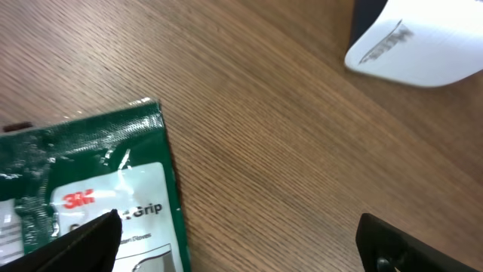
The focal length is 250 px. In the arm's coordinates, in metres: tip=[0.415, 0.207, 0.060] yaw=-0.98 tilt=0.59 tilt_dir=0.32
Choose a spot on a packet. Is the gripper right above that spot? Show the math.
Packet: at (86, 166)
Spot straight below the gripper: (221, 201)
Offset right in the image ~ -0.080 m
Offset up in the image ~ 0.022 m
Image right, in the arm's axes = (cos(yaw), sin(yaw)) = (cos(-0.98), sin(-0.98)) = (0.557, -0.830)
Image up, in the arm's axes = (-sin(yaw), cos(yaw)) = (0.830, 0.557)
Move = offset right * image right + offset up * image up = -0.080 * (0.557, -0.830) + 0.022 * (0.830, 0.557) = (-0.026, 0.079) m
Target = tip + move = (0.415, 0.207) + (-0.026, 0.079) = (0.389, 0.286) m
Distance to move = sqrt((-0.026)**2 + 0.079**2) = 0.083 m
Lined up (within 0.02 m)? 0.083 >= 0.02, so no
